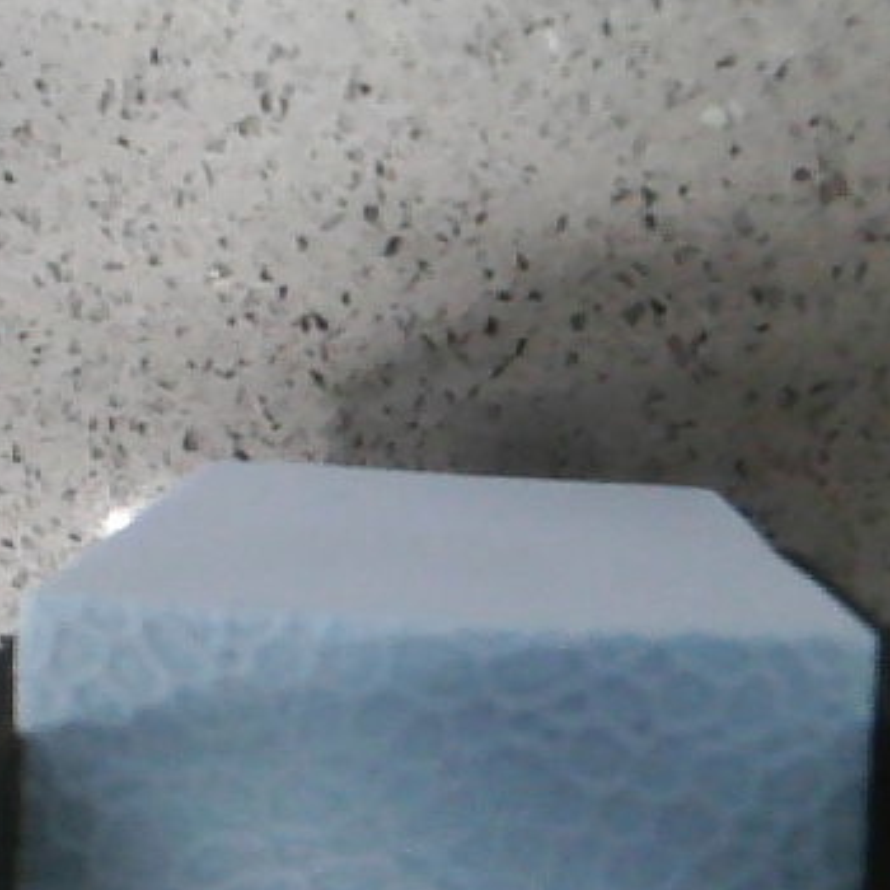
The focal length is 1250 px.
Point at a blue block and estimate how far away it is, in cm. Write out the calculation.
Pixel: (342, 710)
Endpoints: (19, 708), (870, 708)
Apparent span = 870 - 19 = 851 px
Physical span ≈ 5.9 cm
Distance from the camera = focal length × physical span / apparent span = 1250 × 5.9 / 851 = 8.7 cm
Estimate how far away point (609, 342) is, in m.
0.161
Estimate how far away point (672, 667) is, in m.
0.092
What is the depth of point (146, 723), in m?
0.094
